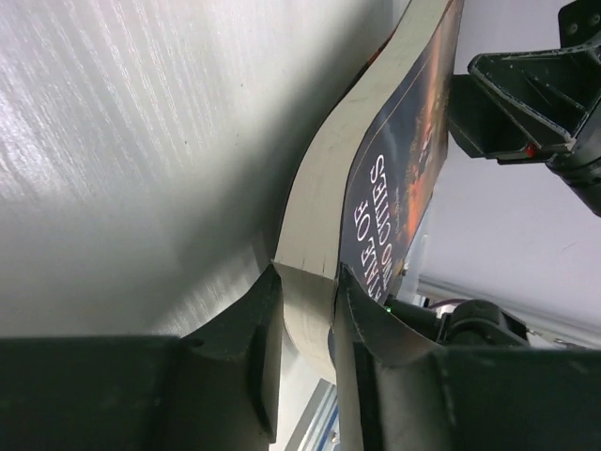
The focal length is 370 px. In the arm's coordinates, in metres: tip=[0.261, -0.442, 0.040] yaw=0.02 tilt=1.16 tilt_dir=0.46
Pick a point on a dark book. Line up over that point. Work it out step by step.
Dark book: pixel (372, 162)
Spot straight below the gripper: (254, 259)
Offset right in the image ≈ 0.036 m
Offset up in the image ≈ 0.038 m
Image right, in the arm's axes = (cos(yaw), sin(yaw)) = (cos(0.02), sin(0.02)) = (1.000, 0.020)
Image up, in the arm's axes = (-sin(yaw), cos(yaw)) = (-0.020, 1.000)
Move = offset right * image right + offset up * image up = 0.036 * (1.000, 0.020) + 0.038 * (-0.020, 1.000) = (0.035, 0.039) m
Goal = tip + move = (0.261, -0.442) + (0.035, 0.039) = (0.296, -0.403) m
Length of the move = sqrt(0.035^2 + 0.039^2) = 0.052 m
Lined up already (within 0.02 m)? 0.052 >= 0.02, so no
